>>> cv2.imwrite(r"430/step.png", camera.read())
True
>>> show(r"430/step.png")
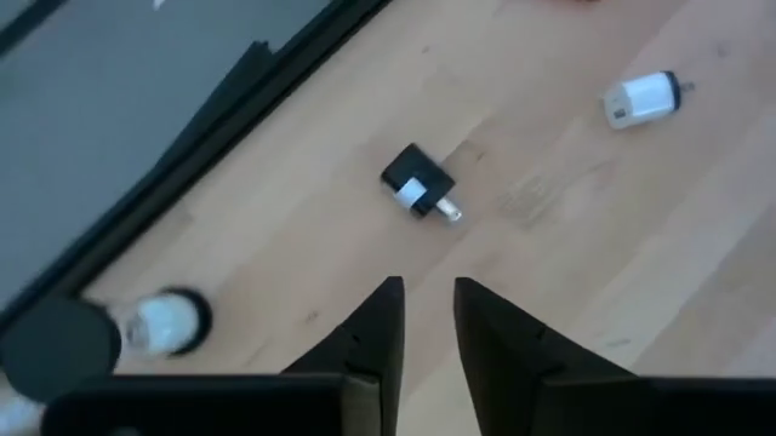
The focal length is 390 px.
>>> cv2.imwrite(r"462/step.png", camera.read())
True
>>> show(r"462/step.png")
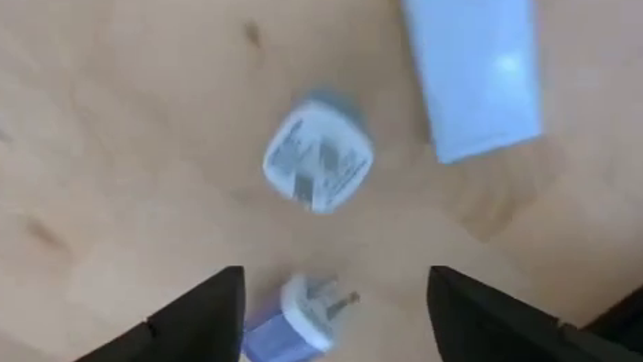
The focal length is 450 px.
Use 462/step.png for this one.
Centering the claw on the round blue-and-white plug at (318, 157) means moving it 0.2 cm to the left and 2.0 cm up.
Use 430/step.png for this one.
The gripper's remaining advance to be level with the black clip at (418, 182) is 13.7 cm.
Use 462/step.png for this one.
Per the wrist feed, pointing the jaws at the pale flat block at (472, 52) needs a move up.
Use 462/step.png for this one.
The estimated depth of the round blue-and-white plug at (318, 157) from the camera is 14.4 cm.
